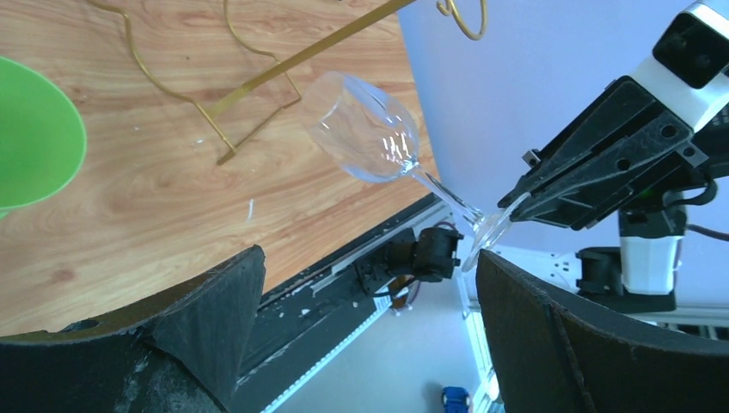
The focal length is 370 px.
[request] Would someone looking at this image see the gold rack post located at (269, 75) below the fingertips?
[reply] No.
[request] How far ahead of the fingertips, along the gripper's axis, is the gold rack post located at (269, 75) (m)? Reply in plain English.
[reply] Approx. 0.307 meters.
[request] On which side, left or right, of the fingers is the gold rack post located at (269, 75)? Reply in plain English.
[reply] Going by the photo, left.
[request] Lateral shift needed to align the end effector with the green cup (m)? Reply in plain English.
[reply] Around 0.199 meters left.
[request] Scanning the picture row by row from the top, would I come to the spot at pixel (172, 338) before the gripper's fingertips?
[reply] No.
